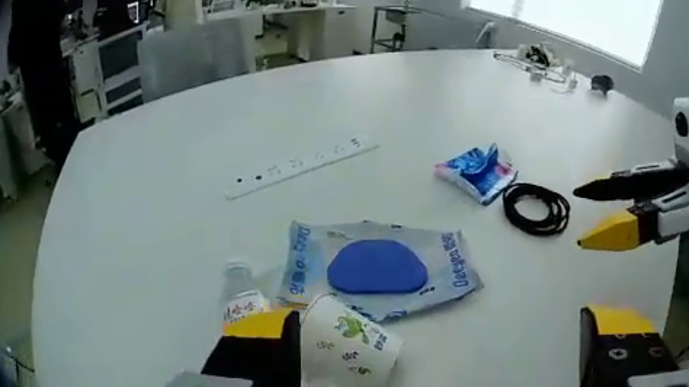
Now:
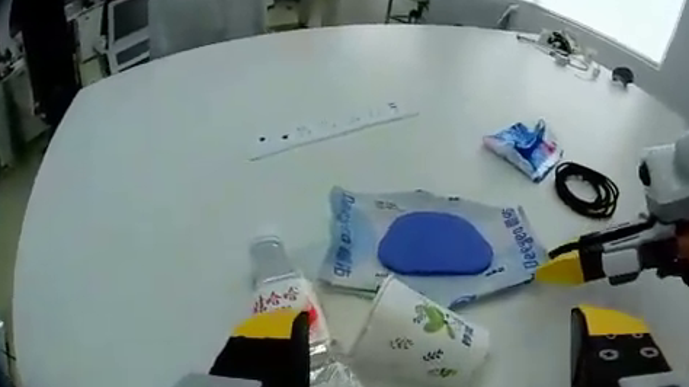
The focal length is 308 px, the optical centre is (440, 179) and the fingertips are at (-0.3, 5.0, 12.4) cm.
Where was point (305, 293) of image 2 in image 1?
[262, 306]
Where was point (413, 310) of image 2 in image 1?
[336, 320]
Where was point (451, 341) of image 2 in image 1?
[365, 345]
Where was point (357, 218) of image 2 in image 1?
[312, 247]
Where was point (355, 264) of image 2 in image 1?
[308, 284]
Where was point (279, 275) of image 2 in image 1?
[242, 292]
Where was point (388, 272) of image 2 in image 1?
[336, 291]
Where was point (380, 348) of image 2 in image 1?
[310, 348]
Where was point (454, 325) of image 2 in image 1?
[369, 333]
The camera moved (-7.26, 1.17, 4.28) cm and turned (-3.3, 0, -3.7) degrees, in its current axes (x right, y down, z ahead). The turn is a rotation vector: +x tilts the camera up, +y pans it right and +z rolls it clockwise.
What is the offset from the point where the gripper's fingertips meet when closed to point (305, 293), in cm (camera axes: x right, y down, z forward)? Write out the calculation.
Match in image 1: (262, 306)
Lens distortion: too large to triangulate
Depth by eye ≈ 17.7 cm
Right of the camera ≈ -8.8 cm
Down from the camera ≈ 7.4 cm
From the fingertips = (right, down, depth) − fingertips = (-8.8, 7.4, 17.7) − (-0.3, 5.0, 12.4) = (-8.5, 2.4, 5.3) cm
Would closing now pinch that exact spot? no
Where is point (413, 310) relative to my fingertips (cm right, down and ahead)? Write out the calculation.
Match in image 1: (336, 320)
Lens distortion: too large to triangulate
Depth by eye ≈ 17.9 cm
Right of the camera ≈ -1.7 cm
Down from the camera ≈ 8.1 cm
From the fingertips = (right, down, depth) − fingertips = (-1.7, 8.1, 17.9) − (-0.3, 5.0, 12.4) = (-1.4, 3.1, 5.5) cm
Would closing now pinch that exact spot? no
